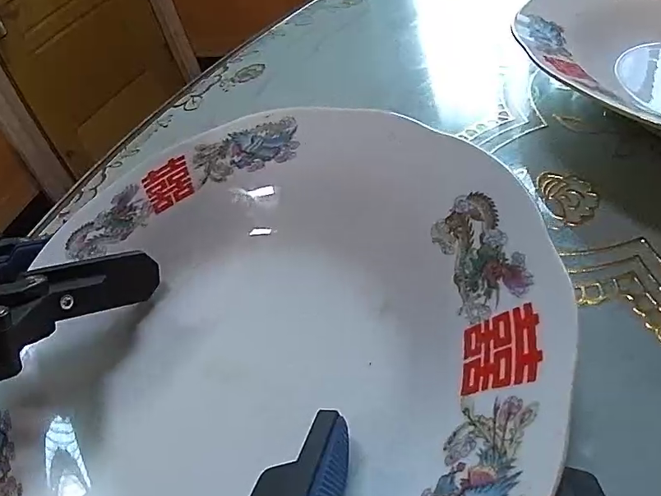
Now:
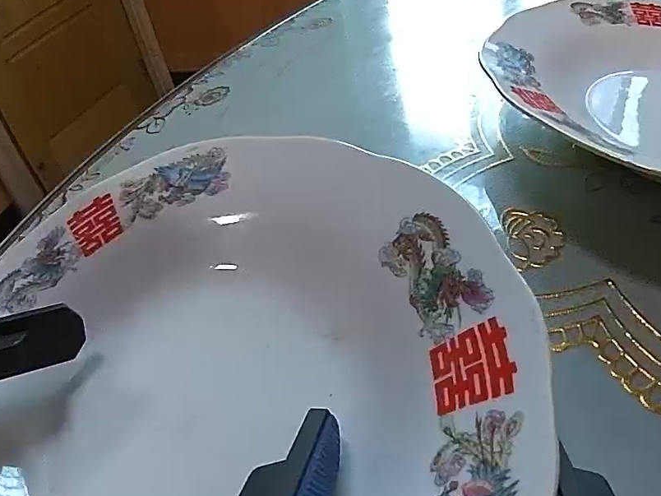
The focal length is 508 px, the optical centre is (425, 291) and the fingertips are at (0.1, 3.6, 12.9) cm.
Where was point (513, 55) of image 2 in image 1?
[544, 27]
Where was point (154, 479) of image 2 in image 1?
[199, 431]
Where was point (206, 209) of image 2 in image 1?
[269, 176]
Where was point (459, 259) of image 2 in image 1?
[505, 241]
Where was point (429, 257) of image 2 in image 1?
[478, 236]
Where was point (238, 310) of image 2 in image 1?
[294, 275]
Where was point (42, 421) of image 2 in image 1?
[108, 359]
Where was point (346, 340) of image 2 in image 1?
[393, 310]
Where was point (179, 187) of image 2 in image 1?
[250, 153]
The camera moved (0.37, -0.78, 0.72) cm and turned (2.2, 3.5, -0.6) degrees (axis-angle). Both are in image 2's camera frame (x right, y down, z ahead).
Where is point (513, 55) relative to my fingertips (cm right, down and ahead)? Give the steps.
In image 1: (544, 27)
Lens distortion: too large to triangulate
Depth by eye ≈ 22.0 cm
Right of the camera ≈ 4.2 cm
Down from the camera ≈ -11.2 cm
Offset = (right, down, depth) - fingertips = (4.2, -11.2, 22.0) - (0.1, 3.6, 12.9) = (4.1, -14.8, 9.1) cm
Would closing now pinch that exact spot? no
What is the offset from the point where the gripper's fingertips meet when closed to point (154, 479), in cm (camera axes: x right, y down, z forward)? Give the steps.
In image 1: (199, 431)
Lens distortion: too large to triangulate
Depth by eye ≈ 12.7 cm
Right of the camera ≈ -8.0 cm
Down from the camera ≈ 5.5 cm
Offset = (right, down, depth) - fingertips = (-8.0, 5.5, 12.7) - (0.1, 3.6, 12.9) = (-8.1, 1.9, -0.2) cm
Would closing now pinch that exact spot? no
